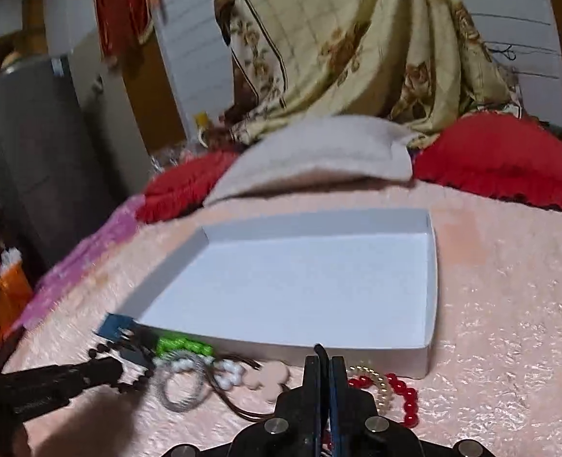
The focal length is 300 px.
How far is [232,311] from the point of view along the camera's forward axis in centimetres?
29.9

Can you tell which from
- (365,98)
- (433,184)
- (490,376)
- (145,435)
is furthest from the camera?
(365,98)

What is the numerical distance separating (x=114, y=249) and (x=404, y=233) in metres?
0.66

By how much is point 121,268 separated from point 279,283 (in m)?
0.38

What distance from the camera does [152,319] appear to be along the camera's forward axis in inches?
13.02

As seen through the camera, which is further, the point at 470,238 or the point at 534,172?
the point at 534,172

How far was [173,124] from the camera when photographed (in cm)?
148.1

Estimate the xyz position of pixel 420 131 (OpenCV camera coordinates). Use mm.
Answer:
(456, -353, 912)

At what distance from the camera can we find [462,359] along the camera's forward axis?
0.17 metres

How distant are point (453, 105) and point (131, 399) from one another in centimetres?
110.9

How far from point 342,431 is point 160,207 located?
70.9cm

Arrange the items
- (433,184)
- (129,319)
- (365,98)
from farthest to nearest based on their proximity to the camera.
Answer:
1. (365,98)
2. (433,184)
3. (129,319)

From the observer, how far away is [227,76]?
4.181ft

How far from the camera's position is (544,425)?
0.316 feet

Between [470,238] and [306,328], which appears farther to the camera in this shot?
[470,238]

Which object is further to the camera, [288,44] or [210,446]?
[288,44]

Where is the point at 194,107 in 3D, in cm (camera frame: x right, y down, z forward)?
(-44.6, -63.3, 141.2)

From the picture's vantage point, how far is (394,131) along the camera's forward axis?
595 mm

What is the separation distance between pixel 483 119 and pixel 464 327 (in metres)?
0.48

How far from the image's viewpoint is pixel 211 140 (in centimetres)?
116.2

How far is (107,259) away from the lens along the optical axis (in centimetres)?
61.7

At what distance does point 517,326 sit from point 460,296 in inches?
2.34

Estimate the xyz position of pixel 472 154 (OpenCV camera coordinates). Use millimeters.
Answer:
(310, -140, 418)
